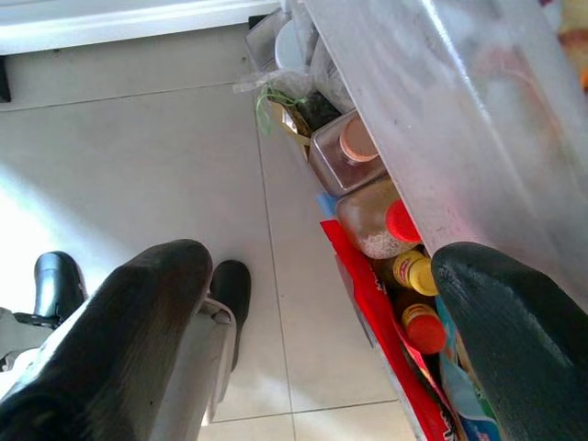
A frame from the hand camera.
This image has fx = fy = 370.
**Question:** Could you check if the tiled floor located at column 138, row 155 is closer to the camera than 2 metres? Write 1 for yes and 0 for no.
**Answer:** 1

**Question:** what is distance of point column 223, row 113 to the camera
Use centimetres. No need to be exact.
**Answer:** About 64 centimetres.

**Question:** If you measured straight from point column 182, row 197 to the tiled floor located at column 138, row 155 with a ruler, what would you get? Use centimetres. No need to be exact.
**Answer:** Around 11 centimetres, point to point.

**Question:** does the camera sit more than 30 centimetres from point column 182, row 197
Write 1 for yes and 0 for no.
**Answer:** 1

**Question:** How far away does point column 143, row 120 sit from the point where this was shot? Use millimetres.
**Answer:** 642 millimetres.

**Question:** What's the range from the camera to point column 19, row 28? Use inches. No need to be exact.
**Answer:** Looks like 22 inches.

